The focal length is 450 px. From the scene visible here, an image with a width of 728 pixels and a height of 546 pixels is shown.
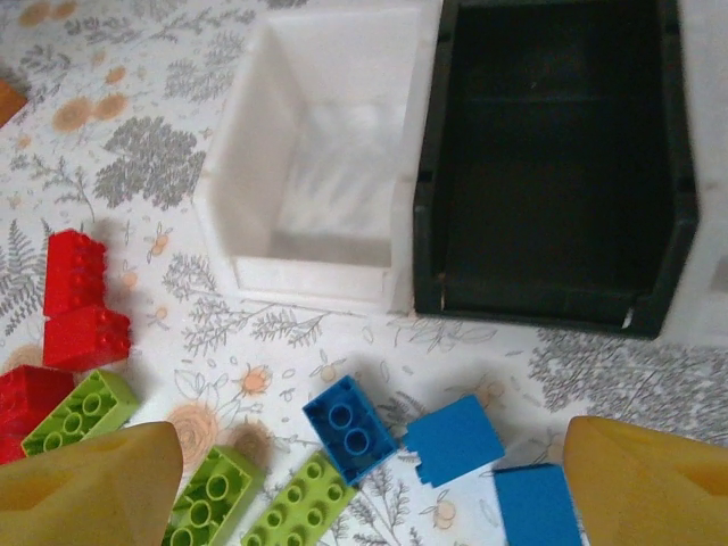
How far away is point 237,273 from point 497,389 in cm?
16.4

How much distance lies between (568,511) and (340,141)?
0.882 feet

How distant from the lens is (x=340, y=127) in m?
0.336

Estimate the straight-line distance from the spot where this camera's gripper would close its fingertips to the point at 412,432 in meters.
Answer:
0.137

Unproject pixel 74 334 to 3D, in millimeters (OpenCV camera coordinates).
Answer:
(-189, 40, 284)

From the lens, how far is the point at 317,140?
0.336 m

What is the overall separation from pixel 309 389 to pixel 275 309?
5.8cm

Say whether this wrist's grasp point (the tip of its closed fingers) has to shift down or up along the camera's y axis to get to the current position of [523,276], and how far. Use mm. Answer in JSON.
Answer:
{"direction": "up", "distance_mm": 33}

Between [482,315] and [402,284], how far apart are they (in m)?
0.045

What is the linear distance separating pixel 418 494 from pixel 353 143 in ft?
0.774

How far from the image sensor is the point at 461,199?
11.53 inches

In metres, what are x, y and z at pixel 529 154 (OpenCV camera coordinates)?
(0.108, -0.079, 0.294)

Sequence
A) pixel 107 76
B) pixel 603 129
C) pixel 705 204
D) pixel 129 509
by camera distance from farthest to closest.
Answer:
pixel 107 76 > pixel 603 129 > pixel 705 204 > pixel 129 509

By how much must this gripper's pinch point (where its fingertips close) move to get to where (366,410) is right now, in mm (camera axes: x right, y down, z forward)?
(-1, 39, 150)

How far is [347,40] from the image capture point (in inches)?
11.23

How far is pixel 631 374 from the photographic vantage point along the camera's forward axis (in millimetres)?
237

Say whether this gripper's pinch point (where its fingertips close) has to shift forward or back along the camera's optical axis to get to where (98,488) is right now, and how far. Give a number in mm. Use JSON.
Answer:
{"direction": "back", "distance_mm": 26}

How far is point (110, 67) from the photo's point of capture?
42.4 cm

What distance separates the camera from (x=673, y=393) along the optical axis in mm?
230

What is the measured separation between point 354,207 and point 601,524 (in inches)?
9.86

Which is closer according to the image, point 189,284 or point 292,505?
point 292,505

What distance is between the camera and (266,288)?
0.862ft

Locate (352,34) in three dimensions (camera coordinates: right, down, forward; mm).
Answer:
(-10, -152, 281)

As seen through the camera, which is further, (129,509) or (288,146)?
(288,146)

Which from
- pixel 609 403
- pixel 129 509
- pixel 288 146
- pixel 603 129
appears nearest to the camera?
pixel 129 509

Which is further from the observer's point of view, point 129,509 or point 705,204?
point 705,204

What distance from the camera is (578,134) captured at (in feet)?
0.957
